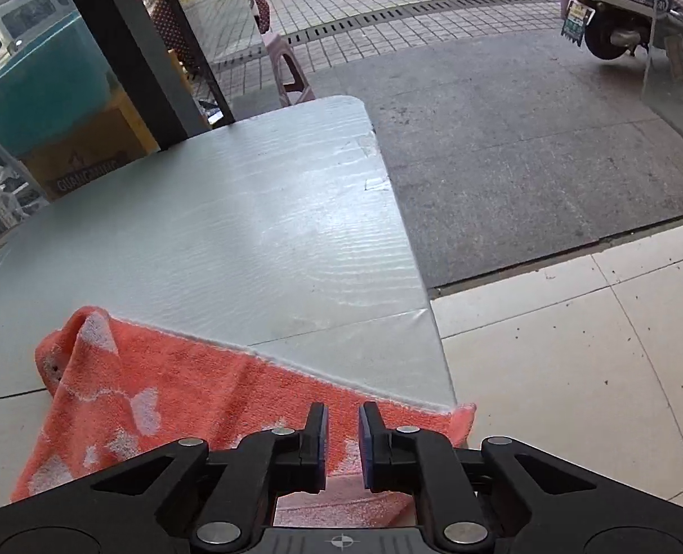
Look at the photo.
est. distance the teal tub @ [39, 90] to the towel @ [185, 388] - 555mm
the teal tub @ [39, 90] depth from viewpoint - 481mm
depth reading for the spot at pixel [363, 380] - 262mm
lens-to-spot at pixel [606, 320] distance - 971mm
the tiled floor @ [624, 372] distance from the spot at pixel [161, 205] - 1064mm
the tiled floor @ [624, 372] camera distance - 872mm
